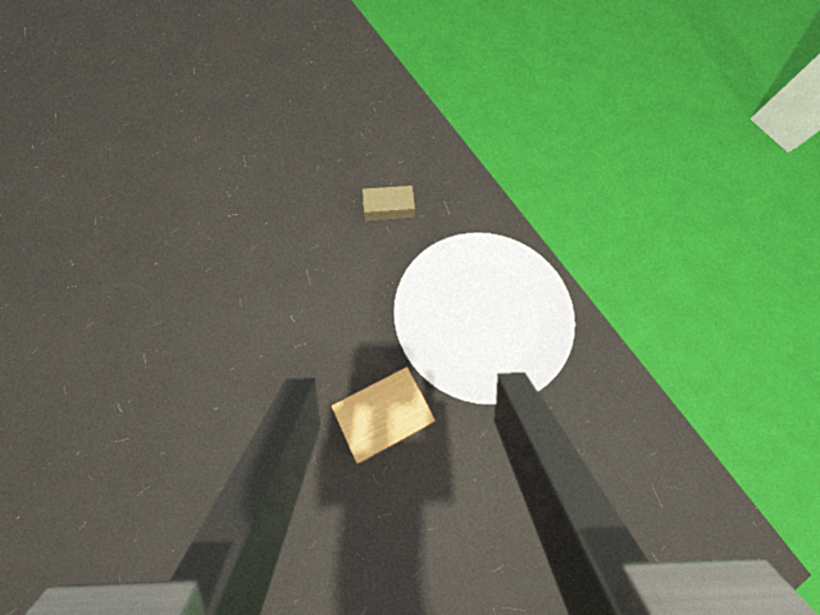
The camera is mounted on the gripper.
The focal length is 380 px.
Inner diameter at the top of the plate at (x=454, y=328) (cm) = 16.6
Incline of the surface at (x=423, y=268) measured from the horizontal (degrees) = 25
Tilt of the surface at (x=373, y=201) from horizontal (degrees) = 0
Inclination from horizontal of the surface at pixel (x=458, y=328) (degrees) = 0
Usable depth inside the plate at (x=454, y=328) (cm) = 1.2
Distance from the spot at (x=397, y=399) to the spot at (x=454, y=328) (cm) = 10.0
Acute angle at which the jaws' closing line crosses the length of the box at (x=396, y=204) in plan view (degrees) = 4
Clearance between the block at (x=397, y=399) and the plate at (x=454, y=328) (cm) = 1.0
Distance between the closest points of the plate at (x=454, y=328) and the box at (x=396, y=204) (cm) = 4.5
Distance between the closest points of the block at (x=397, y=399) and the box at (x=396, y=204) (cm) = 17.0
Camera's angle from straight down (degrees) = 20
